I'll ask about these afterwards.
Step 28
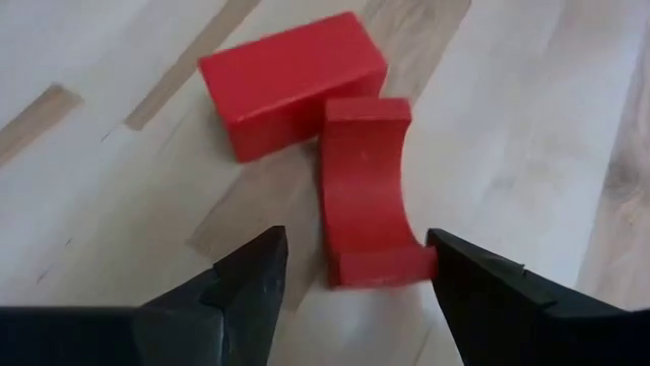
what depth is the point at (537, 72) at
Along the camera's viewing axis, the point at (537, 72) is 16.4 centimeters out.

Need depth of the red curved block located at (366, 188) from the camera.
The depth at the red curved block located at (366, 188) is 12.1 centimeters.

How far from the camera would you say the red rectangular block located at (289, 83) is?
From where the picture was taken, the red rectangular block located at (289, 83) is about 11.2 centimeters away.

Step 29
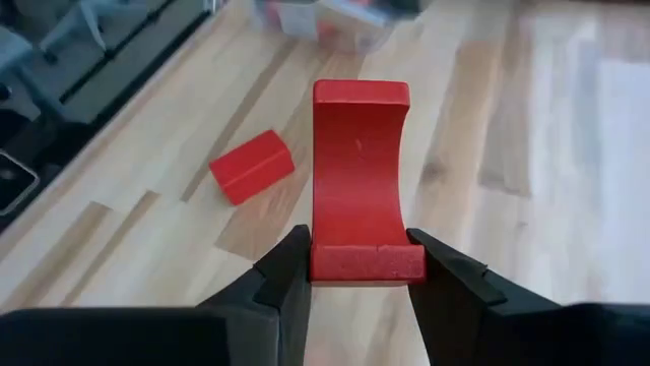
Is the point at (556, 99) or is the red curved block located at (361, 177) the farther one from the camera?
Comparing how far the point at (556, 99) and the red curved block located at (361, 177) are from the camera, the farther is the point at (556, 99).

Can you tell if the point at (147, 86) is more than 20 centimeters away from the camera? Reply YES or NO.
YES

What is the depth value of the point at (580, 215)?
From the viewpoint of this photo, the point at (580, 215) is 23.8 centimeters away.

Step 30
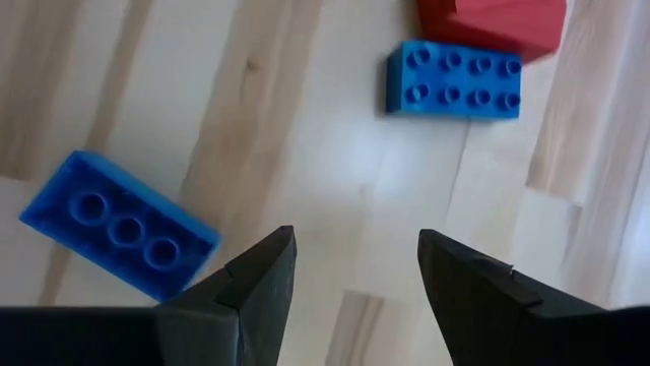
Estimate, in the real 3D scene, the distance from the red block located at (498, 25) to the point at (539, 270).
As the crow flies, the red block located at (498, 25) to the point at (539, 270) is 13.8 centimeters.

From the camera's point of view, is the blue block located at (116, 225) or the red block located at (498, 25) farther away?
Out of the red block located at (498, 25) and the blue block located at (116, 225), the one further from the camera is the red block.

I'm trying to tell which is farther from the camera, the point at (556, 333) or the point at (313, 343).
Of the point at (556, 333) and the point at (313, 343), the one farther from the camera is the point at (313, 343).

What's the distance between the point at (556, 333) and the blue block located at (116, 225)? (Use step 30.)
The blue block located at (116, 225) lies at a distance from the point at (556, 333) of about 14.1 centimeters.

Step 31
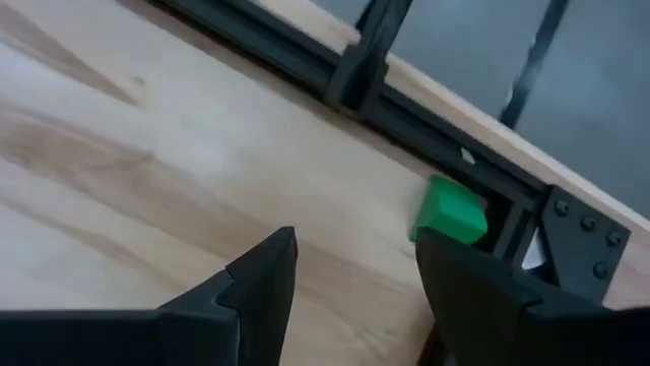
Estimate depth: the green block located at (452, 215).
The depth of the green block located at (452, 215) is 17.9 centimeters.

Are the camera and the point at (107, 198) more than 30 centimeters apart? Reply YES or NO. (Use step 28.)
NO

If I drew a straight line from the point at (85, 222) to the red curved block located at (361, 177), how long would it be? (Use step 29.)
Going straight from the point at (85, 222) to the red curved block located at (361, 177) covers 28.4 centimeters.

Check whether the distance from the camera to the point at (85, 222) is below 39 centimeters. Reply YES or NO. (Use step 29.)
YES

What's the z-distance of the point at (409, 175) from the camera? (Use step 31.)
The camera sees the point at (409, 175) at a depth of 18.9 centimeters.

